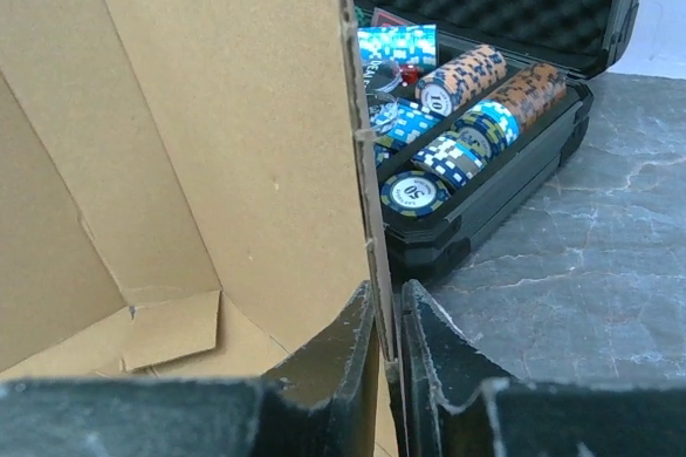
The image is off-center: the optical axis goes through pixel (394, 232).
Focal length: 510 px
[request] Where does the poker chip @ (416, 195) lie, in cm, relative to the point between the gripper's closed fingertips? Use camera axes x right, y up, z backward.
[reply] [1.5, 3.9, -15.6]
